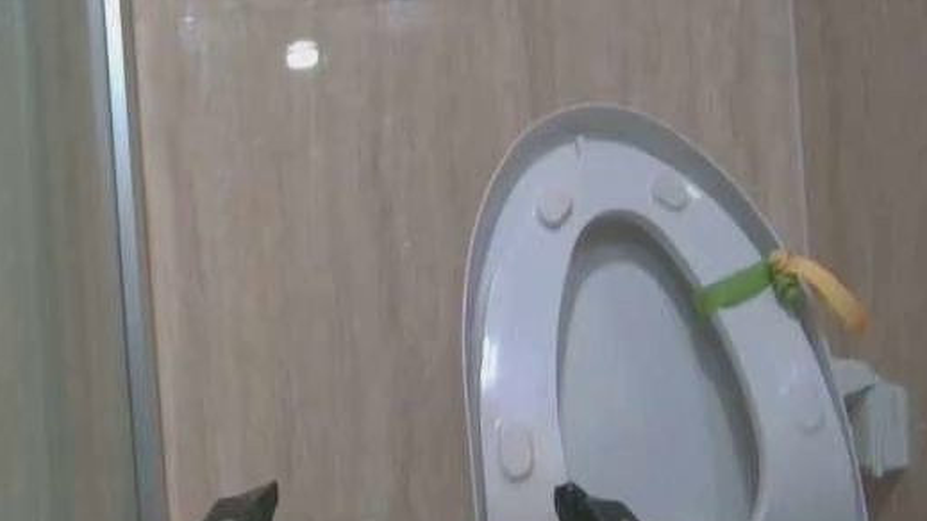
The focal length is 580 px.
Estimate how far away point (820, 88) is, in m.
0.947
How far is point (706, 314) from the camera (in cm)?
61.7
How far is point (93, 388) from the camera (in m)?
0.760
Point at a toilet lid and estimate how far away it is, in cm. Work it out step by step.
Pixel: (681, 414)
Endpoints: (466, 396), (830, 370)
Size in pixels = sqrt((830 - 466)^2 + (396 - 370)^2) = 365 px
Real size ≈ 37.9 cm
Distance = focal length * real size / size in pixels = 580 * 37.9 / 365 = 60.2 cm
